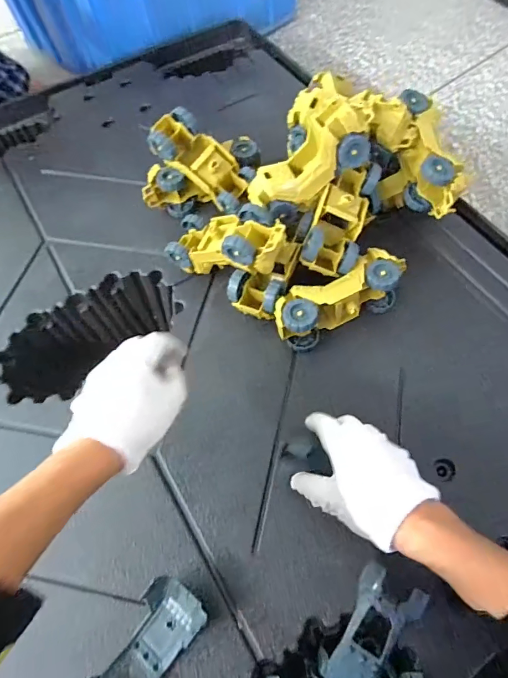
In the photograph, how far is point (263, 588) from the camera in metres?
0.40

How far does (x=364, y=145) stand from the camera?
0.47 meters

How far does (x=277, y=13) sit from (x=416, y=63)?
1.222 feet

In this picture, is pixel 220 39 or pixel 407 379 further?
pixel 220 39

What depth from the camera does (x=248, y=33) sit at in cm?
84.5

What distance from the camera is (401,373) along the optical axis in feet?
1.57

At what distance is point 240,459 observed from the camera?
460mm

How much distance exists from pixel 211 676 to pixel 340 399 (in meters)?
0.28

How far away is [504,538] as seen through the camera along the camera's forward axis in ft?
1.30

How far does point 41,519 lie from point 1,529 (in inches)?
0.89

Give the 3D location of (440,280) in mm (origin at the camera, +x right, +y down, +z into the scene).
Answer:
(249, -78, 528)

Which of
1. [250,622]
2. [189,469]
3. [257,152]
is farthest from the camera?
[257,152]

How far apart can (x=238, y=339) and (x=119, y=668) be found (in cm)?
33.2

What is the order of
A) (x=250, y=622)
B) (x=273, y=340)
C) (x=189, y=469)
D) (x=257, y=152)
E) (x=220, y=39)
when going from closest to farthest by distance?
(x=250, y=622)
(x=189, y=469)
(x=273, y=340)
(x=257, y=152)
(x=220, y=39)

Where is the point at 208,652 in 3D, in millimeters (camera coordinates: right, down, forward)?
(-38, 280, 390)

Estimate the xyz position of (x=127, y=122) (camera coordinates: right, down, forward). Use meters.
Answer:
(-0.214, -0.376, 0.740)

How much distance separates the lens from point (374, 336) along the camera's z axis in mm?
505

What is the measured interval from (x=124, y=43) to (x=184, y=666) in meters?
0.99

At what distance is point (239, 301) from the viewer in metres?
0.51

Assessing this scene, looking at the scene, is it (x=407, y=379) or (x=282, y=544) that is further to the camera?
(x=407, y=379)

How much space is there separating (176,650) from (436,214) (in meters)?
0.54

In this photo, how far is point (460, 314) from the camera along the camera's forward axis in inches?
19.59

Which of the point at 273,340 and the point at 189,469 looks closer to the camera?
the point at 189,469
